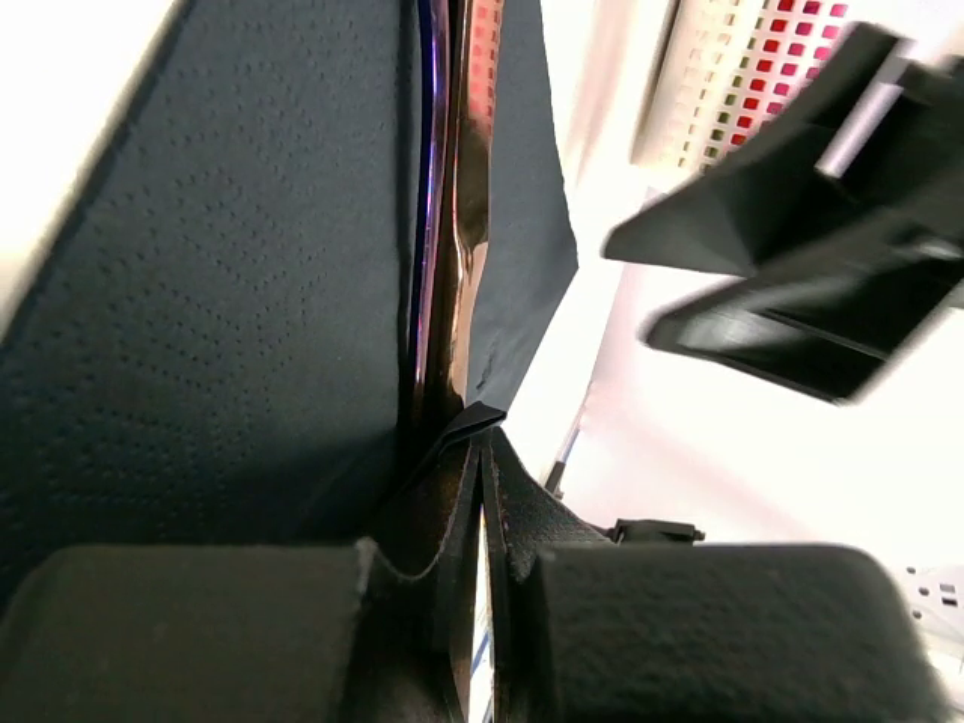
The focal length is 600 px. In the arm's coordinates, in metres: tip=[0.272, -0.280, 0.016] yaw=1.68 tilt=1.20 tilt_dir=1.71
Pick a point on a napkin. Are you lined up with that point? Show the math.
Napkin: pixel (228, 302)
Where the gripper would land, going straight down: (447, 425)
Offset right in the image: about -0.044 m
Offset up in the image: about 0.080 m
Image right, in the arm's axes = (cos(yaw), sin(yaw)) = (cos(1.68), sin(1.68)) = (-0.109, 0.994)
Image up, in the arm's axes = (-sin(yaw), cos(yaw)) = (-0.994, -0.109)
Move = offset right * image right + offset up * image up = -0.044 * (-0.109, 0.994) + 0.080 * (-0.994, -0.109) = (-0.075, -0.052) m
New position = tip + move = (0.272, -0.280) + (-0.075, -0.052) = (0.197, -0.332) m
Distance to move = sqrt((-0.075)^2 + (-0.052)^2) = 0.091 m
Lined up (within 0.02 m)? 0.091 >= 0.02, so no
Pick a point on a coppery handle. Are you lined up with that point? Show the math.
Coppery handle: pixel (469, 181)
Where the gripper would land, going straight down: (447, 425)
Offset right in the image: about 0.011 m
Offset up in the image: about 0.064 m
Image right, in the arm's axes = (cos(yaw), sin(yaw)) = (cos(1.68), sin(1.68)) = (-0.109, 0.994)
Image up, in the arm's axes = (-sin(yaw), cos(yaw)) = (-0.994, -0.109)
Move = offset right * image right + offset up * image up = 0.011 * (-0.109, 0.994) + 0.064 * (-0.994, -0.109) = (-0.065, 0.004) m
New position = tip + move = (0.272, -0.280) + (-0.065, 0.004) = (0.207, -0.276) m
Distance to move = sqrt((-0.065)^2 + 0.004^2) = 0.065 m
Lined up (within 0.02 m)? 0.065 >= 0.02, so no
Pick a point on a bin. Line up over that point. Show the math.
Bin: pixel (708, 77)
Where the gripper would land, going straight down: (447, 425)
Offset right in the image: about 0.310 m
Offset up in the image: about -0.030 m, ignoring height (the point only appears above the landing spot because of the viewpoint)
Image right, in the arm's axes = (cos(yaw), sin(yaw)) = (cos(1.68), sin(1.68)) = (-0.109, 0.994)
Image up, in the arm's axes = (-sin(yaw), cos(yaw)) = (-0.994, -0.109)
Move = offset right * image right + offset up * image up = 0.310 * (-0.109, 0.994) + (-0.030) * (-0.994, -0.109) = (-0.004, 0.311) m
New position = tip + move = (0.272, -0.280) + (-0.004, 0.311) = (0.268, 0.031) m
Distance to move = sqrt((-0.004)^2 + 0.311^2) = 0.311 m
Lined up before the move (within 0.02 m)? 0.311 >= 0.02, so no
